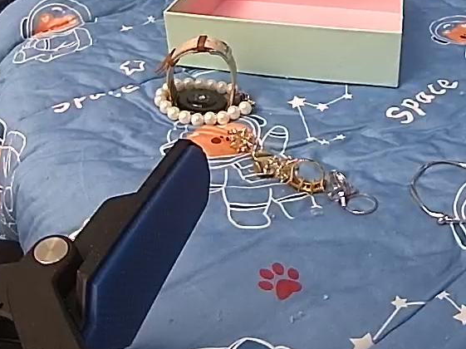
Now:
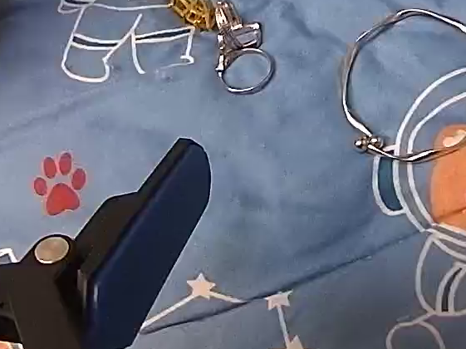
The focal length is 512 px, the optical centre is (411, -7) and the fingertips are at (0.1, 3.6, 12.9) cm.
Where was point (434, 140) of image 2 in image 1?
out of view
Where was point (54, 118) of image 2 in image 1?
[247, 250]
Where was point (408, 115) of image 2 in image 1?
[454, 205]
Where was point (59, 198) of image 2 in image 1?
[284, 287]
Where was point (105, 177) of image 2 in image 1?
[311, 267]
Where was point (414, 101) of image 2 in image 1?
[455, 198]
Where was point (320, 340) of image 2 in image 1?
out of view
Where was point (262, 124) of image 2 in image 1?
[388, 223]
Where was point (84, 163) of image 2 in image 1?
[292, 265]
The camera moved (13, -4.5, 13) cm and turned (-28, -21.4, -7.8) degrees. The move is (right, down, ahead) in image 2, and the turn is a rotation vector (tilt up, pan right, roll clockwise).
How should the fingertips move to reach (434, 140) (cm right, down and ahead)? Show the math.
Match in image 1: out of view, so can't triangulate
Depth by eye ≈ 15.0 cm
Right of the camera = (x − centre x) × depth / focal length = (434 − 411) × 15.0 / 512 = 0.7 cm
Down from the camera = (y − centre y) × depth / focal length = (140 − (-7)) × 15.0 / 512 = 4.3 cm
From the fingertips = (right, down, depth) − fingertips = (0.7, 4.3, 15.0) − (0.1, 3.6, 12.9) = (0.6, 0.7, 2.1) cm
Between the fingers? no
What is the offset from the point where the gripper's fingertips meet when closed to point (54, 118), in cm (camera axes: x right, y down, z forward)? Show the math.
Match in image 1: (247, 250)
Lens distortion: too large to triangulate
Depth by eye ≈ 14.5 cm
Right of the camera ≈ -12.6 cm
Down from the camera ≈ 4.4 cm
From the fingertips = (right, down, depth) − fingertips = (-12.6, 4.4, 14.5) − (0.1, 3.6, 12.9) = (-12.7, 0.8, 1.6) cm
Between the fingers? no
